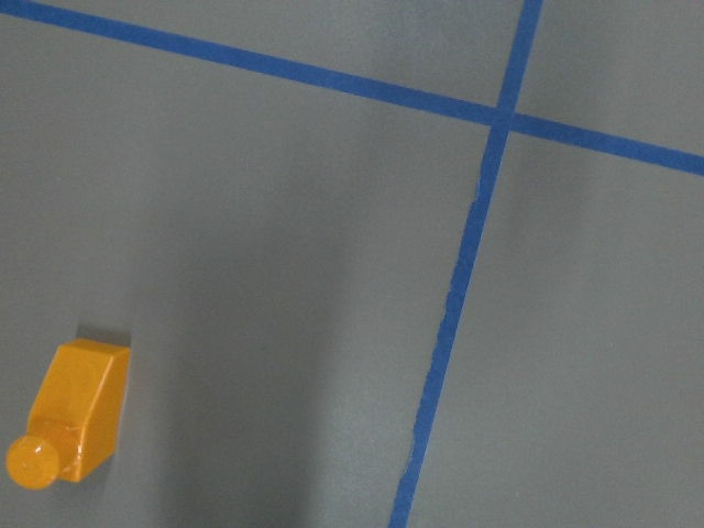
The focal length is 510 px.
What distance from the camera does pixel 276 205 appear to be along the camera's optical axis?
0.929ft

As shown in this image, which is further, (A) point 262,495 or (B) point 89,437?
(A) point 262,495

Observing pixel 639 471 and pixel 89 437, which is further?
pixel 639 471

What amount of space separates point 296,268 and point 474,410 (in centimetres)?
12.8

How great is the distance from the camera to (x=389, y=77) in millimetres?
277

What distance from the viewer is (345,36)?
0.276 m

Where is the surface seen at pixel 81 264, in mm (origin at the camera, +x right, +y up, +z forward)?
(-154, -1, 289)

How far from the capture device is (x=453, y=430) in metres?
0.288

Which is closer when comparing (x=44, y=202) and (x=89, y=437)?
(x=89, y=437)

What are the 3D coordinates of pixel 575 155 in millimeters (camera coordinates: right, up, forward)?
(121, 58, 276)

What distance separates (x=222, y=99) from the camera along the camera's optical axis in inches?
11.03

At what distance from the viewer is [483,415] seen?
287mm

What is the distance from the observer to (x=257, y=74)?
279 millimetres

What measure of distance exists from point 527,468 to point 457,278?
11.5 cm

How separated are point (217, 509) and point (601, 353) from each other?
236 millimetres

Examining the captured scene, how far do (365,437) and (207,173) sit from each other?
0.569ft

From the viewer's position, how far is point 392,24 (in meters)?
0.275

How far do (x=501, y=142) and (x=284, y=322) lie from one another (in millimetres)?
156

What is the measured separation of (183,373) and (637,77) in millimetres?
299

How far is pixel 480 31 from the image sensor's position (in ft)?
0.898

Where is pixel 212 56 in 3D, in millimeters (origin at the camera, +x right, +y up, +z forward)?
(-77, 113, 279)
